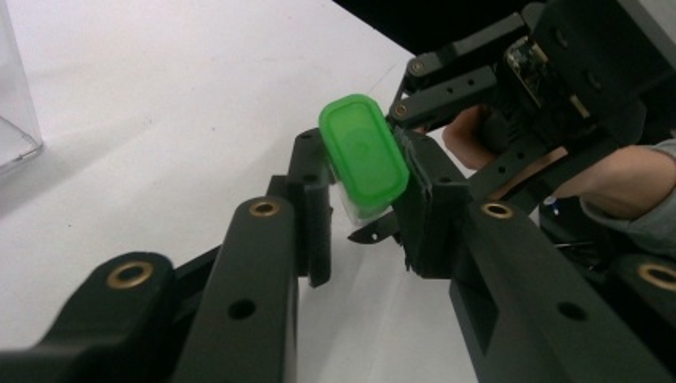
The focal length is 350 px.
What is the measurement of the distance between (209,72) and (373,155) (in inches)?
8.48

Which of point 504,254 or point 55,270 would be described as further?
point 55,270

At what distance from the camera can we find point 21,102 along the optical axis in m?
0.149

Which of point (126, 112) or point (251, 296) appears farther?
point (126, 112)

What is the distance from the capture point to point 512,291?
0.056 metres

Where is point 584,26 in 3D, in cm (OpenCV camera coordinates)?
(9.0, -6.0, 12.5)

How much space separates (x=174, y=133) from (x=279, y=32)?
181 millimetres

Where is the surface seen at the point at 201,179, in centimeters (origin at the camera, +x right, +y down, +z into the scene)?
(-7.8, -0.7, 19.7)

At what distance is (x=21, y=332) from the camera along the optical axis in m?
0.125

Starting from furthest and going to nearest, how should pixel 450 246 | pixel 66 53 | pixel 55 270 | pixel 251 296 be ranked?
pixel 66 53, pixel 55 270, pixel 450 246, pixel 251 296

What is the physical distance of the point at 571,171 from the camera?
143 mm

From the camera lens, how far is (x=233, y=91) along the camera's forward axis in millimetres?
255

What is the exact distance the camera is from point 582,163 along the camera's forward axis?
0.143 meters

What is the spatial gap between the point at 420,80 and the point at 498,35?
39 mm

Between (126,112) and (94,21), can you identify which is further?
(94,21)

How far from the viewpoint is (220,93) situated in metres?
0.248

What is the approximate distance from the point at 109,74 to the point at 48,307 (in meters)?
0.149

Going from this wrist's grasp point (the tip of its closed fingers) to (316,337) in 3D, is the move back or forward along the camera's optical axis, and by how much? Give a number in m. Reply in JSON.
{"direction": "forward", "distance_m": 0.061}

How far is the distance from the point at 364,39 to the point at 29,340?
0.397 m

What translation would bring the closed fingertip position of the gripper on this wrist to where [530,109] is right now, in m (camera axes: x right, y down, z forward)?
(0.079, -0.031, 0.042)

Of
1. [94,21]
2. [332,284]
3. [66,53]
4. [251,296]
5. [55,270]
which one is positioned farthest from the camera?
[94,21]

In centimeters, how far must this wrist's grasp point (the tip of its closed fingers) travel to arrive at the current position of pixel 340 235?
11.0

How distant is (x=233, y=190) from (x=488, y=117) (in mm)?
155

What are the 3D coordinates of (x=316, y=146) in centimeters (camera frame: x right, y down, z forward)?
(-0.6, -1.3, 10.1)

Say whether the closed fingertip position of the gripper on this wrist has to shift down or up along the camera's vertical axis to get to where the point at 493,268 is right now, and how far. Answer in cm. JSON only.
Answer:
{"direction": "down", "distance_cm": 1.9}

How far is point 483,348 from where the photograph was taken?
0.067 metres

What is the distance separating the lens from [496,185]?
0.473ft
